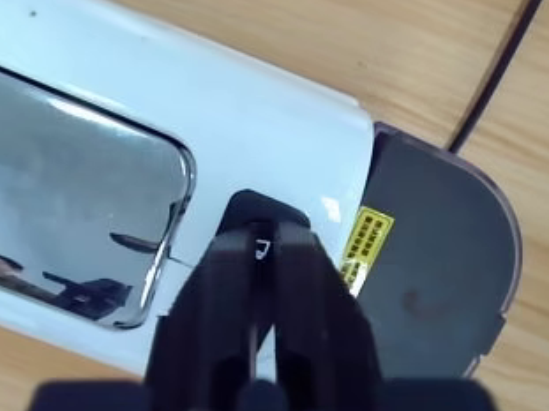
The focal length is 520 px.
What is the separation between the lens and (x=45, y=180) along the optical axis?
12.1cm

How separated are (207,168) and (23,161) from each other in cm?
4.2

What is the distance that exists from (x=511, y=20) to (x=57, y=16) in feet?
0.936

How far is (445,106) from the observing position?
336 mm

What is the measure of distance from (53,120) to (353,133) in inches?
2.88

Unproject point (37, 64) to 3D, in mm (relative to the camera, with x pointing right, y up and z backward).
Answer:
(-54, 32, -123)

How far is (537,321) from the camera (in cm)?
35.6

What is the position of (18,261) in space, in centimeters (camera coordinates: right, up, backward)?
(-6.2, -1.4, -12.5)

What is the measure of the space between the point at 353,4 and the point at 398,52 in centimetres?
3.9

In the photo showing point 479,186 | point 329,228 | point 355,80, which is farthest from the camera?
point 355,80

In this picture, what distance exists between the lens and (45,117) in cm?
12.1

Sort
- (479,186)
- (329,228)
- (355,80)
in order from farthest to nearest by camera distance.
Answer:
(355,80), (479,186), (329,228)

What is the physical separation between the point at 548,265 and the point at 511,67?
5.16 inches

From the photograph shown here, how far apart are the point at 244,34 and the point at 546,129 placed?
19.7 cm

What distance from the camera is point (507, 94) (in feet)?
1.100

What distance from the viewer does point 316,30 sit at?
1.083 ft

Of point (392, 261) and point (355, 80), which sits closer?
point (392, 261)

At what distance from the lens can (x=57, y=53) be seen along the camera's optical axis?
0.411 feet

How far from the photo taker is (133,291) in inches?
4.94

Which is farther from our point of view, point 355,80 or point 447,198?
point 355,80

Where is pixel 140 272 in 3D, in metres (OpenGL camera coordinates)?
(-0.032, -0.016, -0.124)

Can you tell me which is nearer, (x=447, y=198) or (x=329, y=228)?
(x=329, y=228)

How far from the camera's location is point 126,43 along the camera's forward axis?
13.3 cm
